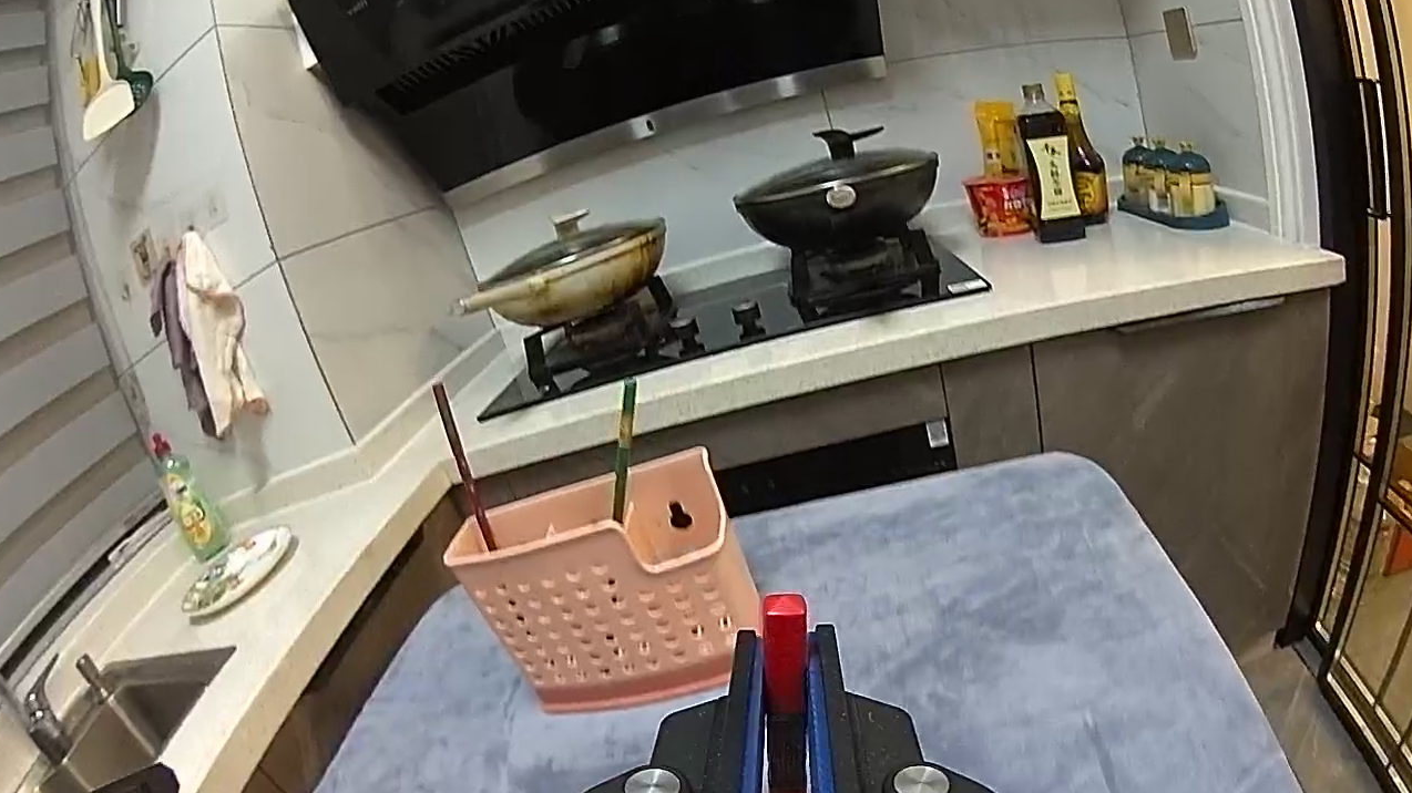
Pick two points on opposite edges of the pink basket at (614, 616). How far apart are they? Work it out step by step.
Physical span ≈ 15.8 cm
Edge pixels: (573, 485), (639, 703)
Apparent span = sqrt((639 - 573)^2 + (703 - 485)^2) = 228 px
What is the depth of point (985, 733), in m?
0.357
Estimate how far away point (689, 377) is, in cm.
84.7
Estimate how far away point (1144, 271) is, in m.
0.807
